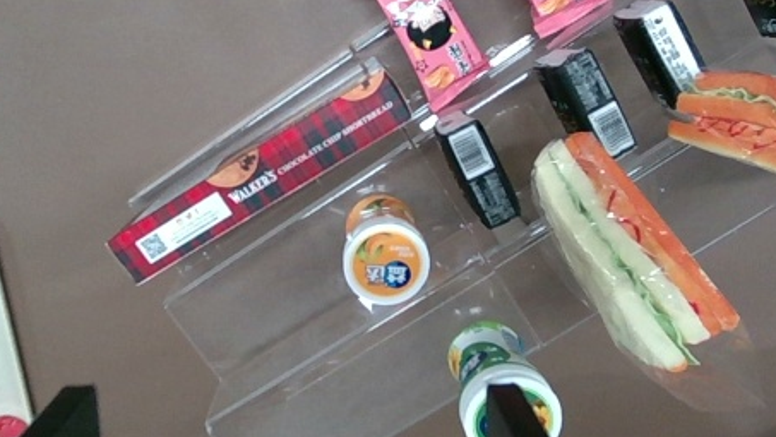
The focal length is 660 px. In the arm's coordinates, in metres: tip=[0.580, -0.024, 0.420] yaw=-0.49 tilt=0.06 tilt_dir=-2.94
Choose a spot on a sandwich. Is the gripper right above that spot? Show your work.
Sandwich: pixel (662, 307)
Where the gripper would land: (349, 163)
Error right in the image ~ 0.170 m
Error up in the image ~ -0.060 m
Image right, in the arm's axes = (cos(yaw), sin(yaw)) = (cos(-0.49), sin(-0.49)) = (0.882, -0.471)
Image up, in the arm's axes = (-sin(yaw), cos(yaw)) = (0.471, 0.882)
Move = error right * image right + error up * image up = 0.170 * (0.882, -0.471) + (-0.060) * (0.471, 0.882) = (0.122, -0.133) m
Goal = tip + move = (0.580, -0.024) + (0.122, -0.133) = (0.702, -0.157) m
Length of the move = sqrt(0.122**2 + (-0.133)**2) = 0.180 m
Lined up (within 0.02 m)? 0.180 >= 0.02, so no
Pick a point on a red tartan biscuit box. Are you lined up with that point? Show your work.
Red tartan biscuit box: pixel (341, 127)
Where the gripper would land: (349, 163)
Error right in the image ~ -0.005 m
Error up in the image ~ 0.026 m
Image right, in the arm's axes = (cos(yaw), sin(yaw)) = (cos(-0.49), sin(-0.49)) = (0.882, -0.471)
Image up, in the arm's axes = (-sin(yaw), cos(yaw)) = (0.471, 0.882)
Move = error right * image right + error up * image up = -0.005 * (0.882, -0.471) + 0.026 * (0.471, 0.882) = (0.008, 0.025) m
Goal = tip + move = (0.580, -0.024) + (0.008, 0.025) = (0.588, 0.001) m
Length of the move = sqrt(0.008**2 + 0.025**2) = 0.026 m
Lined up (within 0.02 m)? 0.026 >= 0.02, so no
